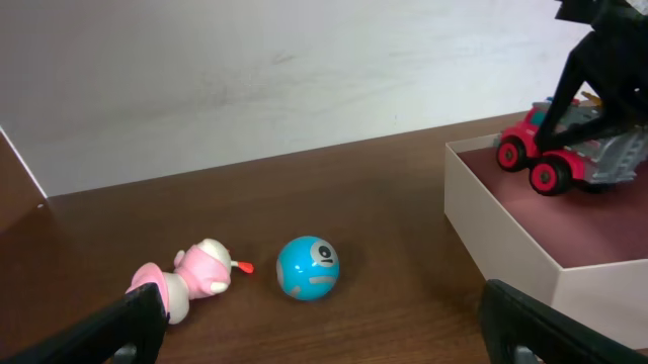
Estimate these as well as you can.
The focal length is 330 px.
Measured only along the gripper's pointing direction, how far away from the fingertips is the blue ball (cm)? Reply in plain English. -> The blue ball: 15.7 centimetres.
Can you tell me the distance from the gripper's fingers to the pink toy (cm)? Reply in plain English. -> Estimated at 26.3 centimetres.
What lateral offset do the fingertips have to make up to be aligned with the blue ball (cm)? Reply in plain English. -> About 1.5 centimetres left.
